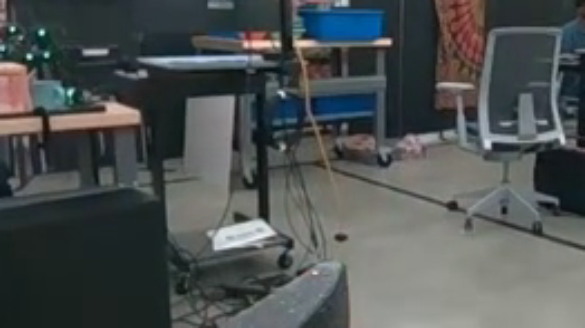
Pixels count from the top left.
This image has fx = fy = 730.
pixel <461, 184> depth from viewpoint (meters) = 4.7
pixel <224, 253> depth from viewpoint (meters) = 3.3
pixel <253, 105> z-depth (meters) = 3.6
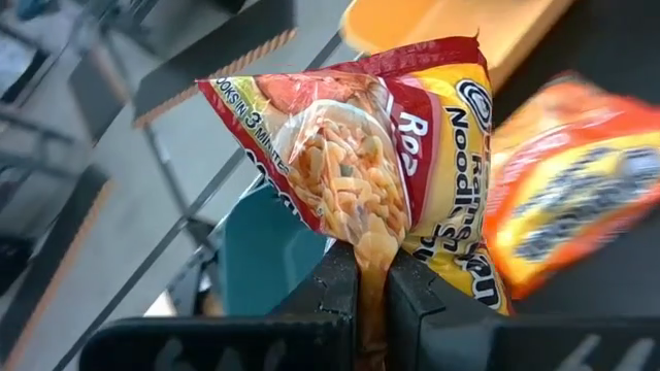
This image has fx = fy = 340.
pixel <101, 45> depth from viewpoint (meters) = 3.2
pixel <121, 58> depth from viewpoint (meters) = 2.9
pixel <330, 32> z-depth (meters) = 1.7
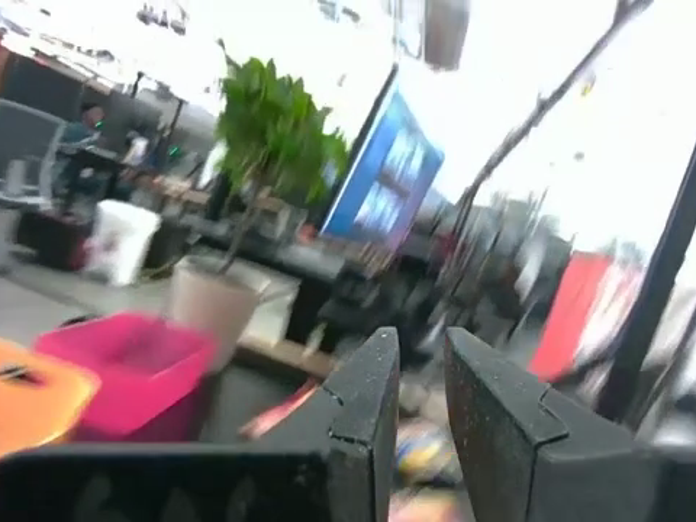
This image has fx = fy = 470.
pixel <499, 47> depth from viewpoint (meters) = 3.3
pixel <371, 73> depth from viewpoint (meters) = 4.1
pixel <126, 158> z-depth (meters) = 4.1
